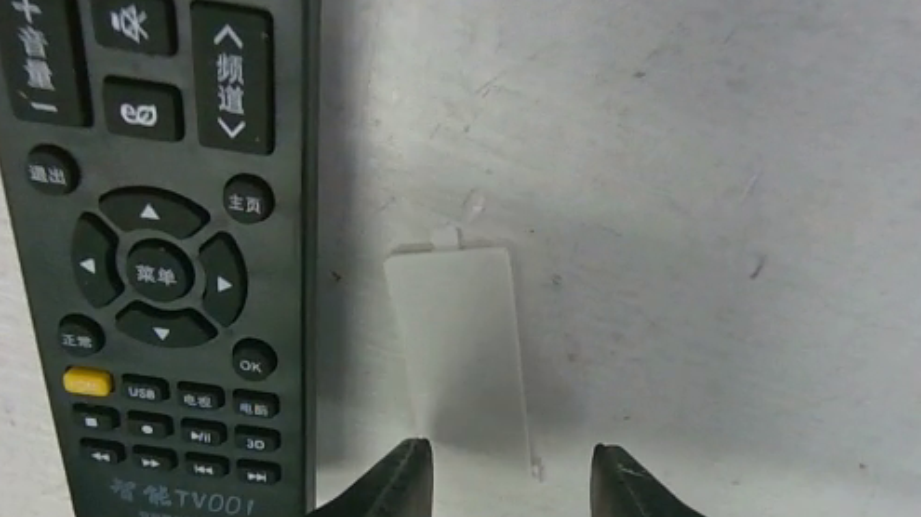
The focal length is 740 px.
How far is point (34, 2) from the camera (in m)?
0.096
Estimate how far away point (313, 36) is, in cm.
10.1
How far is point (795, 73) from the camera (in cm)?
11.8
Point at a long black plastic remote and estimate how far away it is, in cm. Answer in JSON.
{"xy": [147, 49], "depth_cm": 9.9}
